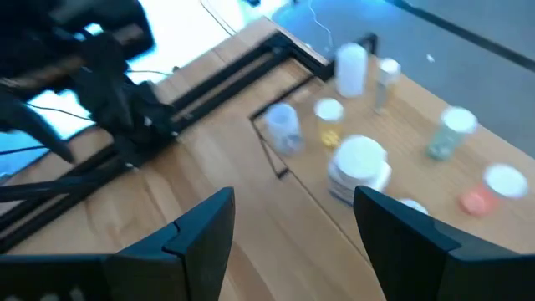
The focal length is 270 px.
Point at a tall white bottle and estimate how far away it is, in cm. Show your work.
Position in the image: (352, 54)
Edge pixels: (351, 43), (351, 97)
Size in pixels = 97 - 43 = 54 px
Actual size ≈ 6.6 cm
Depth = focal length × actual size / size in pixels = 270 × 6.6 / 54 = 33.0 cm
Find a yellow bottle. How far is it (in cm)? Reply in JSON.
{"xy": [328, 108], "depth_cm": 27.7}
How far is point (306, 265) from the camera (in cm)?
40.7
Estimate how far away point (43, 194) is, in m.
0.473
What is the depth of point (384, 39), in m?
1.778
